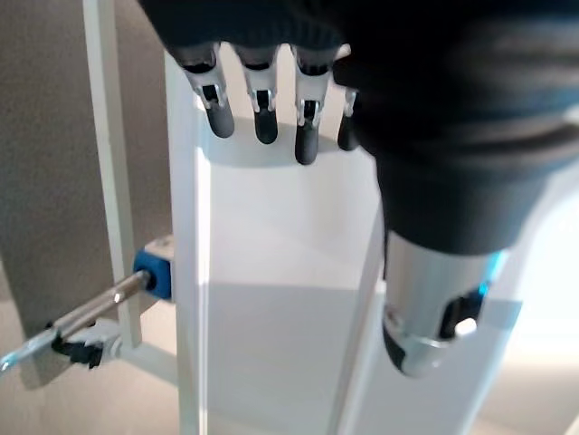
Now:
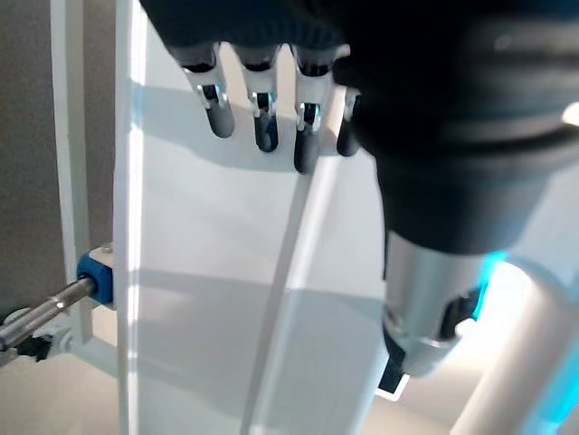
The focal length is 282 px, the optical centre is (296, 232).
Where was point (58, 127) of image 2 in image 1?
[98, 134]
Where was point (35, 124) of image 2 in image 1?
[75, 136]
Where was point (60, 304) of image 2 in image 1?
[117, 297]
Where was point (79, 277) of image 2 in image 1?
[136, 270]
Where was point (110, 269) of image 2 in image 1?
[168, 262]
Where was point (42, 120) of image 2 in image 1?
[80, 132]
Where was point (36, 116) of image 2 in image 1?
[75, 128]
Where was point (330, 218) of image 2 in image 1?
hidden
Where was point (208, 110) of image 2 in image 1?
on the gripper
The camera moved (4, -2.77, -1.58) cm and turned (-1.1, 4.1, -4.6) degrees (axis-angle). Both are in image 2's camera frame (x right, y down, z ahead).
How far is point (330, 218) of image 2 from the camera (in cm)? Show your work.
Match in image 1: hidden, so can't triangulate
Estimated depth ≈ 17.6 cm
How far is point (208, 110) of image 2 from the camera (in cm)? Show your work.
Match in image 1: it moves with the camera, so can't triangulate
Estimated depth ≈ 15.4 cm
